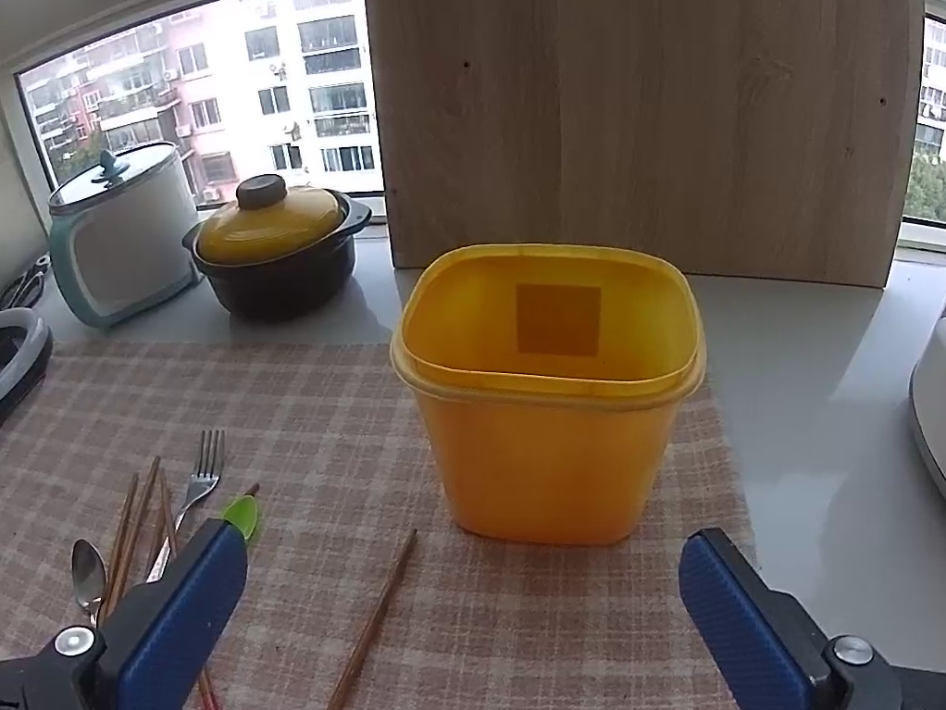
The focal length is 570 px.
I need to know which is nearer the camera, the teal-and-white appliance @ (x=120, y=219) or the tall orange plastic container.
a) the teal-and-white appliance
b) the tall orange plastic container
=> b) the tall orange plastic container
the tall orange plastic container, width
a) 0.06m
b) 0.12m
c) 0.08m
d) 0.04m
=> b) 0.12m
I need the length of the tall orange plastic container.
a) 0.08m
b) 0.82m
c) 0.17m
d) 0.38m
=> c) 0.17m
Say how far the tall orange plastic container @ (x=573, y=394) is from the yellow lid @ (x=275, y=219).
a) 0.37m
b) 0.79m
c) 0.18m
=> a) 0.37m
